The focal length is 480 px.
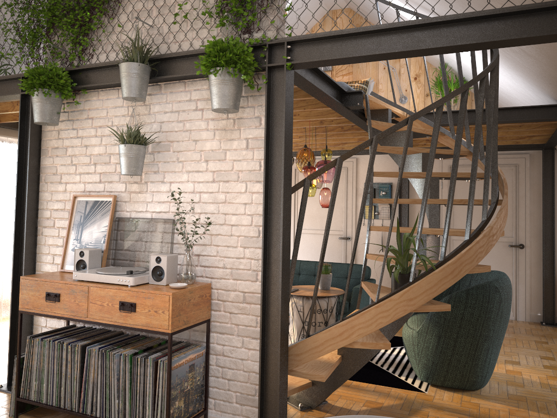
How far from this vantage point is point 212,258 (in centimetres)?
322

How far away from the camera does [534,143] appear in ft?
20.4

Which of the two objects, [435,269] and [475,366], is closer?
[435,269]

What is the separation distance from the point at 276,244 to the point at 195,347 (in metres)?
0.85

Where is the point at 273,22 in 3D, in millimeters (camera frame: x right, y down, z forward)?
(-29, -1035, 3009)

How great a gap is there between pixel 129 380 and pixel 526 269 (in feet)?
18.7

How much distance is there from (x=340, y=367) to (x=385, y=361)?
4.76 feet

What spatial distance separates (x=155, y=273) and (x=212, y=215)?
521mm

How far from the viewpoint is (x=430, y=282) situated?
297cm

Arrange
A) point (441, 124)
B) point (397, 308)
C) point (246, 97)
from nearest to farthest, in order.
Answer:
point (397, 308), point (246, 97), point (441, 124)

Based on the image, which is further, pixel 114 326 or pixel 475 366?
pixel 475 366

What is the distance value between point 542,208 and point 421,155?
340cm

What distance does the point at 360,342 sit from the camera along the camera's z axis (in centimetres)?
296

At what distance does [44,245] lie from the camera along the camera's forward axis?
3.86 m

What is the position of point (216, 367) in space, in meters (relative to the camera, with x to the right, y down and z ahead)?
(-0.41, 1.18, 3.17)

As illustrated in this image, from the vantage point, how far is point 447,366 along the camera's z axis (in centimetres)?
392

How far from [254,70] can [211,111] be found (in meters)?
0.44

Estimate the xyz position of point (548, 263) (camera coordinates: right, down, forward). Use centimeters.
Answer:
(363, 101, 647)

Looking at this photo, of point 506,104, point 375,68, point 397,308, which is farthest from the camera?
point 375,68

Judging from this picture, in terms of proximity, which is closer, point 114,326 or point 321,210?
point 114,326

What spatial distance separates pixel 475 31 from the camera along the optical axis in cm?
258

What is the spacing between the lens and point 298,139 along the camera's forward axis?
6302 millimetres

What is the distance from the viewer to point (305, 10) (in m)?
7.58
